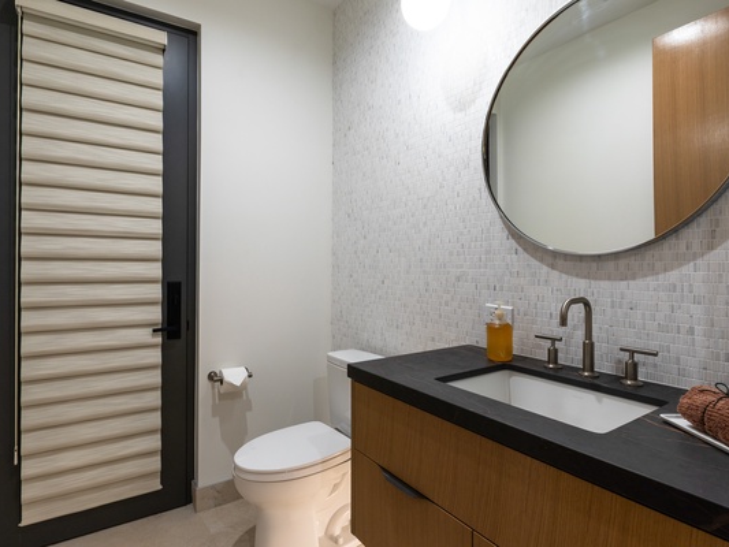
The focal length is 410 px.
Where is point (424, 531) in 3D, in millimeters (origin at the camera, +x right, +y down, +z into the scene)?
(133, 572, 922)

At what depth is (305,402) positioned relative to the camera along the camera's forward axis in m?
2.23

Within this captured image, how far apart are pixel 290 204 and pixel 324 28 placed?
99cm

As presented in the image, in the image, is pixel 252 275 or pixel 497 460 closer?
pixel 497 460

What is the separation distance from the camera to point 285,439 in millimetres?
1661

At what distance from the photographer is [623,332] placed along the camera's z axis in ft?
3.46

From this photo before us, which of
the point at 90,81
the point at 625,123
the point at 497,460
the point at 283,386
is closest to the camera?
the point at 497,460

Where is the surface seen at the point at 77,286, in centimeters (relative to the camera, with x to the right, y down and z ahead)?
(-117, 5, 168)

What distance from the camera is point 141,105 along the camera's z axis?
5.91 ft

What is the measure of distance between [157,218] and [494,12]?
5.09 ft

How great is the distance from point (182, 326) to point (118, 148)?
2.69 ft

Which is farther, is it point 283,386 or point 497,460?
point 283,386

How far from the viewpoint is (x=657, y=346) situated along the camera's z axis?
0.99 metres

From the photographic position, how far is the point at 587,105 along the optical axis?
1.14 meters

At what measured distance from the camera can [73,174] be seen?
1664 mm

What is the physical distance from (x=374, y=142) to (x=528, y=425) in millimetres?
1499

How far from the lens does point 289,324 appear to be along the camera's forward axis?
2.16m

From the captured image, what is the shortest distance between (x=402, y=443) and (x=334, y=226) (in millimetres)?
1455

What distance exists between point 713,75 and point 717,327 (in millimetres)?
545

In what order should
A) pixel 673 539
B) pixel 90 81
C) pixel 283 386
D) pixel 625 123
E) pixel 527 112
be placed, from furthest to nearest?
pixel 283 386 > pixel 90 81 > pixel 527 112 > pixel 625 123 > pixel 673 539

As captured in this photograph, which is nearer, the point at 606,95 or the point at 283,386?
the point at 606,95

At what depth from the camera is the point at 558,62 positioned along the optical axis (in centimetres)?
119

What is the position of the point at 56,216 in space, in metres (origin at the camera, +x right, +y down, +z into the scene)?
(-1.22, -0.23, 1.64)
